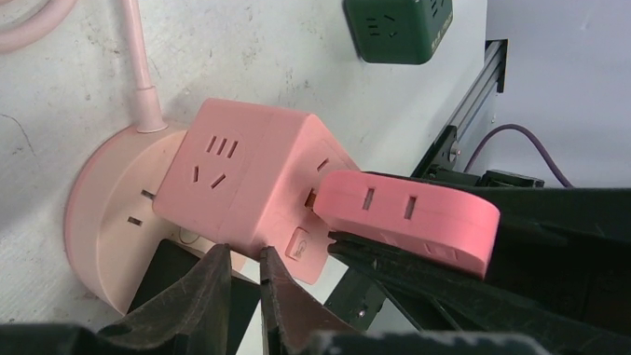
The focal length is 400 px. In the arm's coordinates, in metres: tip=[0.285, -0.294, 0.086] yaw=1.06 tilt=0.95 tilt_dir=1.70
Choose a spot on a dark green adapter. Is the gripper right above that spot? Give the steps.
Dark green adapter: at (397, 8)
Spot straight below the gripper: (161, 216)
Offset right in the picture ≈ 0.192 m
Offset up in the picture ≈ 0.096 m
Picture right, in the arm's axes = (cos(yaw), sin(yaw)) = (cos(1.06), sin(1.06)) = (0.489, 0.872)
Picture up, in the arm's axes = (-sin(yaw), cos(yaw)) = (-0.872, 0.489)
Move = offset right * picture right + offset up * picture up = 0.192 * (0.489, 0.872) + 0.096 * (-0.872, 0.489) = (0.010, 0.214) m
Goal = tip + move = (0.285, -0.294) + (0.010, 0.214) = (0.295, -0.080) m
Length of the move = sqrt(0.010^2 + 0.214^2) = 0.214 m
Lined up (within 0.02 m)? 0.214 >= 0.02, so no
